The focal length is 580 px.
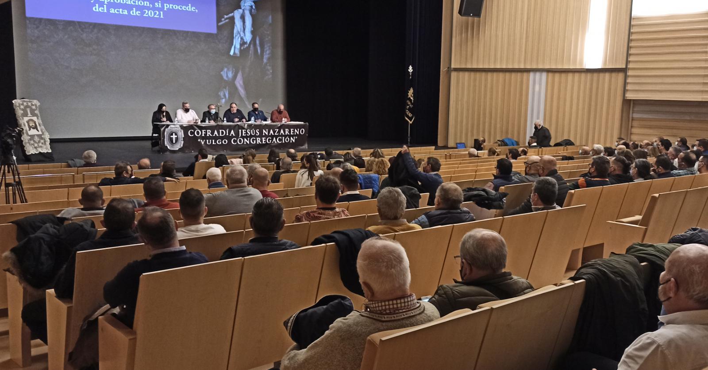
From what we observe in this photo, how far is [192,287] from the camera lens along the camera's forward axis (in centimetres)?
238

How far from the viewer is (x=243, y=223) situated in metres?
3.85

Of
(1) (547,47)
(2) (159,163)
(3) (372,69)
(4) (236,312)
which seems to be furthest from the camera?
(3) (372,69)

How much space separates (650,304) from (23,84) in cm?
1338

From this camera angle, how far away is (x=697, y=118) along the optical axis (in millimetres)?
11664

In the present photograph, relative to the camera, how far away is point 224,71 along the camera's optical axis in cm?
1485

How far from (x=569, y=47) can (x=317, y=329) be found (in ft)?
42.2

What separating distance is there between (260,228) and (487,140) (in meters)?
12.7

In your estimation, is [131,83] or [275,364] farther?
[131,83]

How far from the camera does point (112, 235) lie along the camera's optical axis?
9.53 ft

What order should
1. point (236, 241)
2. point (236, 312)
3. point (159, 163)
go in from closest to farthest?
1. point (236, 312)
2. point (236, 241)
3. point (159, 163)

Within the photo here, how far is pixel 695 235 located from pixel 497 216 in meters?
2.03

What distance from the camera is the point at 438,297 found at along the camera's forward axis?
2154 millimetres

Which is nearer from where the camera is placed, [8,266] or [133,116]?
[8,266]

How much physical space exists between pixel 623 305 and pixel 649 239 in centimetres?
252

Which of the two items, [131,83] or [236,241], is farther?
[131,83]

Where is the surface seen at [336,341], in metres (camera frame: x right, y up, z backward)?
(-0.05, -0.48, -1.77)

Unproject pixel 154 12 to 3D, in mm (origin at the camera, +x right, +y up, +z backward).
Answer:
(-4602, 3974, -13375)

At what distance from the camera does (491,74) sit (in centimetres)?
1454

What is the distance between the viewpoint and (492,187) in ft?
16.8

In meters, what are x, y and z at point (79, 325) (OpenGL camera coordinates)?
(-1.25, -0.64, -2.65)

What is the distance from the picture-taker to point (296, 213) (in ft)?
13.7

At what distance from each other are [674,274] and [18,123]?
38.2 feet
